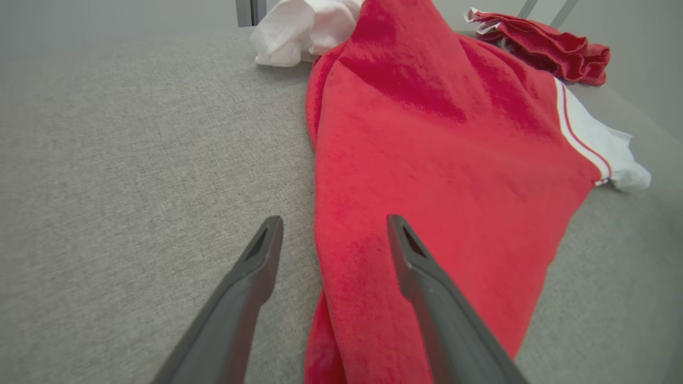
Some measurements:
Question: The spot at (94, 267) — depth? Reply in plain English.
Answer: The range from the camera to the spot at (94, 267) is 11.3 cm.

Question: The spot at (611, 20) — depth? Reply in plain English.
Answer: The range from the camera to the spot at (611, 20) is 68.2 cm.

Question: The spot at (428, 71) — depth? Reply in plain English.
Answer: The range from the camera to the spot at (428, 71) is 19.3 cm.

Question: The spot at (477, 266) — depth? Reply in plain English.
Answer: The range from the camera to the spot at (477, 266) is 14.1 cm.

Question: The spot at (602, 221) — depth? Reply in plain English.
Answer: The range from the camera to the spot at (602, 221) is 19.6 cm.

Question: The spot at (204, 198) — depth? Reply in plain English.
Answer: The range from the camera to the spot at (204, 198) is 14.0 cm.

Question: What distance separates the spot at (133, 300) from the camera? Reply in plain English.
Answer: From where the picture was taken, the spot at (133, 300) is about 10.9 cm away.

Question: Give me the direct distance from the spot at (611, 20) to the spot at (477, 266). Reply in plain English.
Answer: As the crow flies, the spot at (611, 20) to the spot at (477, 266) is 100.8 cm.

